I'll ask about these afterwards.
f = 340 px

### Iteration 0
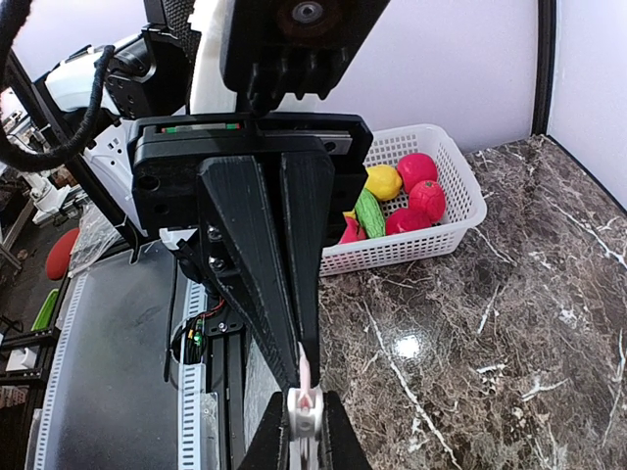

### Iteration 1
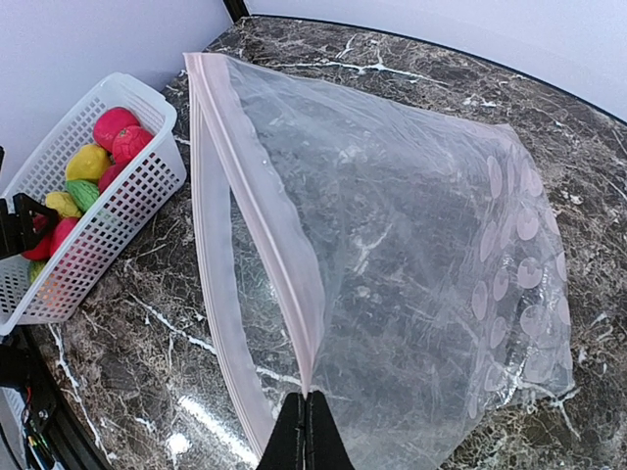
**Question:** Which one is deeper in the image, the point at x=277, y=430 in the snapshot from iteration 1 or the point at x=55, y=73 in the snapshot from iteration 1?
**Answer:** the point at x=55, y=73 in the snapshot from iteration 1

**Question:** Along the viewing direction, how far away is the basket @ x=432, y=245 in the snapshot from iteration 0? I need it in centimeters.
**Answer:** 45.6 cm


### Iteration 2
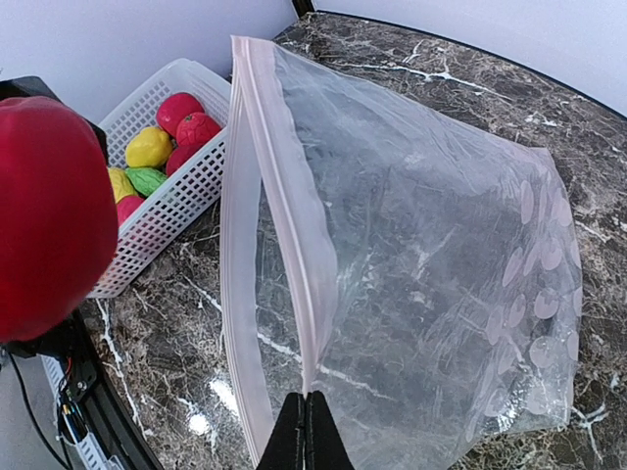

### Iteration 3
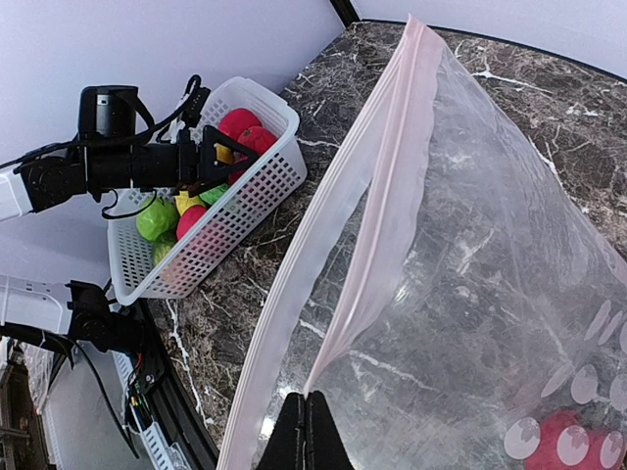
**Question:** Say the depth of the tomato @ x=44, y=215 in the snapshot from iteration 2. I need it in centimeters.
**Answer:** 5.9 cm

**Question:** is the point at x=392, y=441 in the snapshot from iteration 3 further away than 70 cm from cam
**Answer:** no

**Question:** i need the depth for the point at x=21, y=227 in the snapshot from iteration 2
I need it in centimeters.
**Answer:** 5.5 cm

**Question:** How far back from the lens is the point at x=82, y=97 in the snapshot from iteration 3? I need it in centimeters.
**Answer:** 28.8 cm

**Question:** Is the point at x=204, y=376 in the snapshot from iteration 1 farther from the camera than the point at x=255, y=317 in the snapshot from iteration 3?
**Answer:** no

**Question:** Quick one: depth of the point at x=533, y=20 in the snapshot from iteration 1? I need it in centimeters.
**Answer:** 30.5 cm

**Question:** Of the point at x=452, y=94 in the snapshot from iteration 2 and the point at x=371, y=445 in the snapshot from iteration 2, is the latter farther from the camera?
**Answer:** no

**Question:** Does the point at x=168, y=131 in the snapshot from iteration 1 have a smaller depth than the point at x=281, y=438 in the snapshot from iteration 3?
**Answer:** no

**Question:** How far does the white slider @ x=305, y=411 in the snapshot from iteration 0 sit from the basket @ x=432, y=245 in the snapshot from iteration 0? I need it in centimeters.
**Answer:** 41.5 cm

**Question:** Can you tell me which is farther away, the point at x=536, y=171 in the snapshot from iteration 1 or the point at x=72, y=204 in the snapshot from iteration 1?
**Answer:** the point at x=72, y=204 in the snapshot from iteration 1

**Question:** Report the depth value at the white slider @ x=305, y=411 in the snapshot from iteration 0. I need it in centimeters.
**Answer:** 8.4 cm

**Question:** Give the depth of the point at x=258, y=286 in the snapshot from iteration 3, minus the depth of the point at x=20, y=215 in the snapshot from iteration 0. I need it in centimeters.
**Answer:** -233.1 cm

